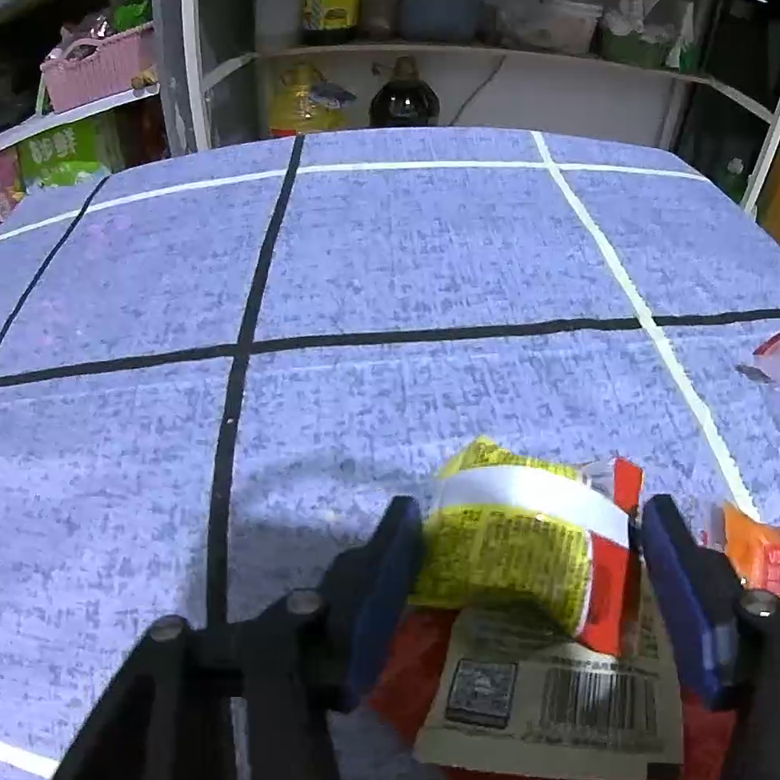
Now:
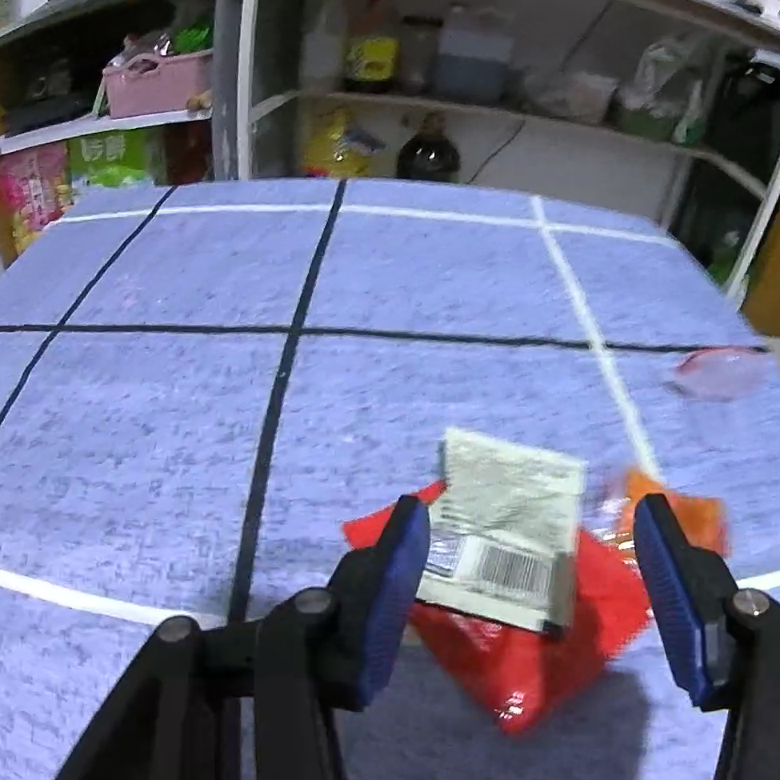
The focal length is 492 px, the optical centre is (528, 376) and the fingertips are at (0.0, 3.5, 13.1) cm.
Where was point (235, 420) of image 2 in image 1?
[173, 502]
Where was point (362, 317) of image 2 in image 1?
[332, 316]
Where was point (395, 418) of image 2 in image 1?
[389, 473]
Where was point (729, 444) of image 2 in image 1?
out of view
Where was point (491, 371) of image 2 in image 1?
[516, 379]
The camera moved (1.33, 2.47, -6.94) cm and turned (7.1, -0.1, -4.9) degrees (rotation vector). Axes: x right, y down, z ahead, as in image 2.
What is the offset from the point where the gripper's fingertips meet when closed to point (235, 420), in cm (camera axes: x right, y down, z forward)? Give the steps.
In image 1: (173, 502)
Lens distortion: too large to triangulate
Depth by eye ≈ 18.4 cm
Right of the camera ≈ -12.6 cm
Down from the camera ≈ 1.9 cm
From the fingertips = (right, down, depth) - fingertips = (-12.6, 1.9, 18.4) - (0.0, 3.5, 13.1) = (-12.6, -1.6, 5.3) cm
Would closing now pinch that exact spot? no
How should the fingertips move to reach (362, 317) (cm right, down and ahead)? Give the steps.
In image 1: (332, 316)
Lens distortion: small
With the camera's turn undone = (332, 316) rotated by (-7.1, 0.1, 4.9) degrees = (338, 361)
Shift in y = 361 - 317 = 44 px
Pixels from centre = 361 - 376 = -15 px
Depth = (focal length · move down - pixels from centre · move ahead) / shift = (492 · 2.47 - (-15) · (-6.94)) / 44 = (1215.24 - 104.1) / 44 = 1111.14 / 44 = 25.3 cm
Right of the camera ≈ -8.9 cm
Down from the camera ≈ -3.2 cm
From the fingertips = (right, down, depth) - fingertips = (-8.9, -3.2, 25.3) - (0.0, 3.5, 13.1) = (-8.9, -6.7, 12.2) cm
Would closing now pinch that exact spot? no
